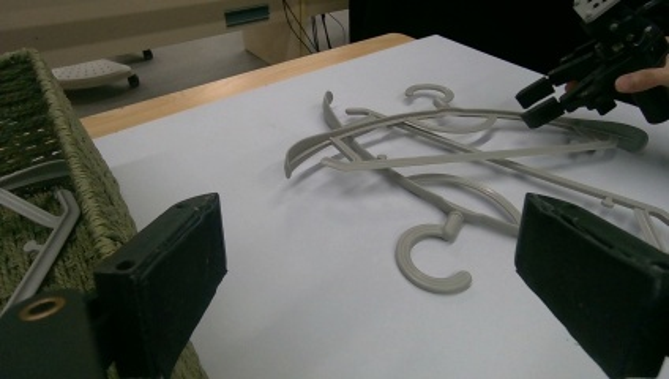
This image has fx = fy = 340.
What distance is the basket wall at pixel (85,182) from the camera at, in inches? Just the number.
6

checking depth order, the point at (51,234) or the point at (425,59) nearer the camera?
point at (51,234)

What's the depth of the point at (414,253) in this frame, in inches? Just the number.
11

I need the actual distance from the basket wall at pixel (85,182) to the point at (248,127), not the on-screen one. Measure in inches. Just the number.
10

